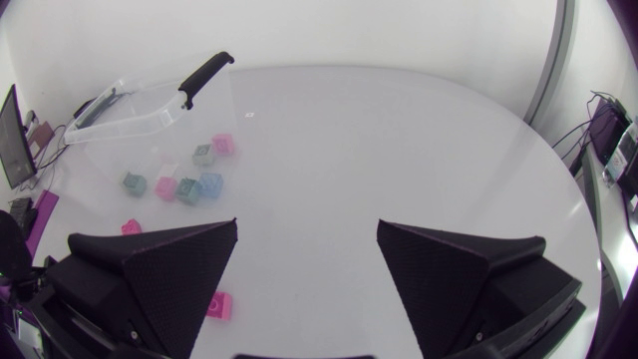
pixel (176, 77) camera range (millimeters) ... 314
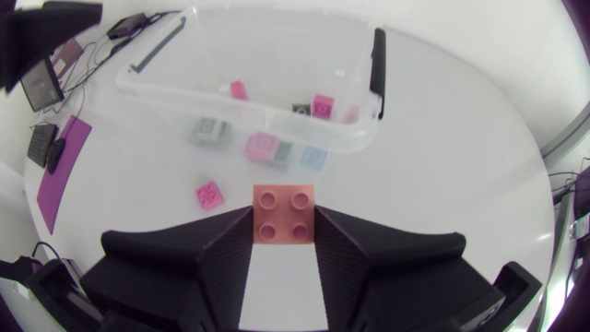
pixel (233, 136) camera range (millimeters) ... 338
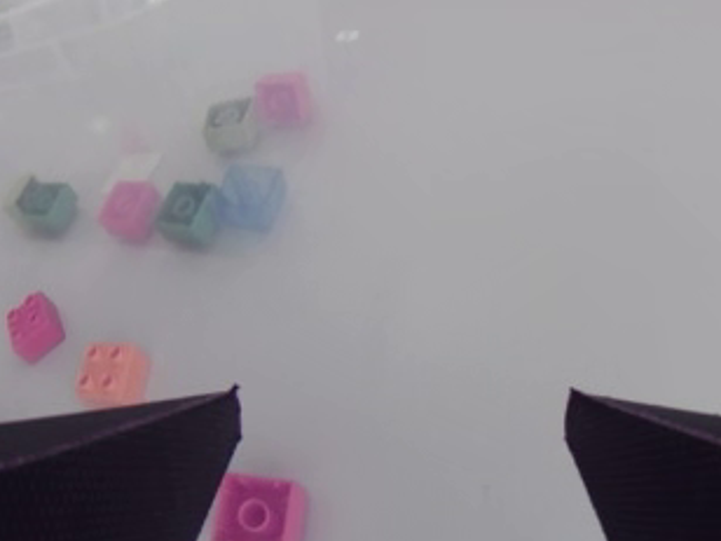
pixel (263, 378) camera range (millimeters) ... 252
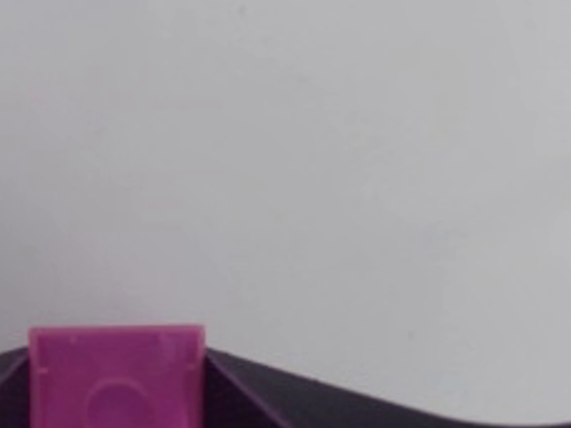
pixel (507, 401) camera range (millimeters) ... 166
